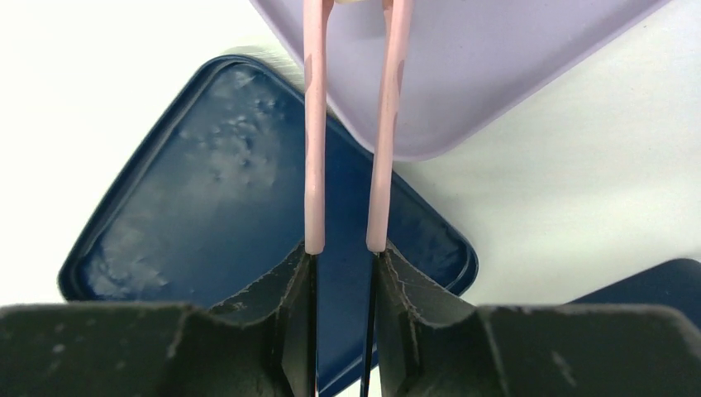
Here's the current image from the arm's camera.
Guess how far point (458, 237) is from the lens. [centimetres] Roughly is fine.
About 20 cm
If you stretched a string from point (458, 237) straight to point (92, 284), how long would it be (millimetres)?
About 218 mm
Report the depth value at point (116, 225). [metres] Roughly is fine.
About 0.20 m
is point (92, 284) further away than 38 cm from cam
Nope
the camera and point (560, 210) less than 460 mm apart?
Yep
